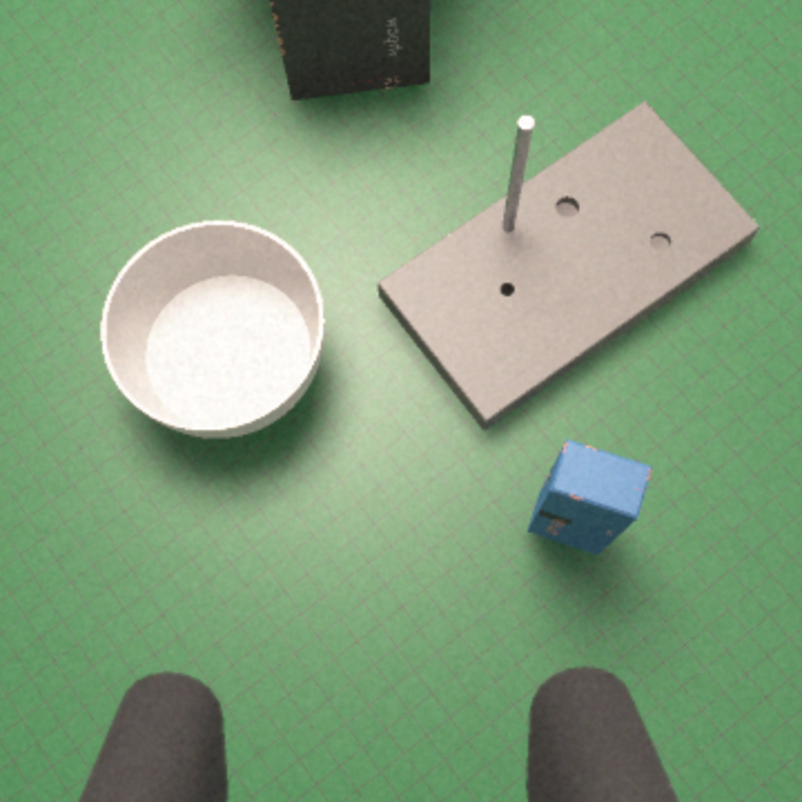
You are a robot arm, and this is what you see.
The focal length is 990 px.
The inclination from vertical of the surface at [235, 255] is 17°.
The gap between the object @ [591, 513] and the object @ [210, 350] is 8.5cm.
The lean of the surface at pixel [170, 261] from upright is 12°.
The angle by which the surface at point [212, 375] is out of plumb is 90°.
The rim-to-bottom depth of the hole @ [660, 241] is 0.3cm.
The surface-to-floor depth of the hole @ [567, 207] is 0.5cm.
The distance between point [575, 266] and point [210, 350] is 13.6cm.
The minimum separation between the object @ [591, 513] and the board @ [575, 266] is 2.9cm.
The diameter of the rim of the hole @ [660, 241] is 0.8cm.
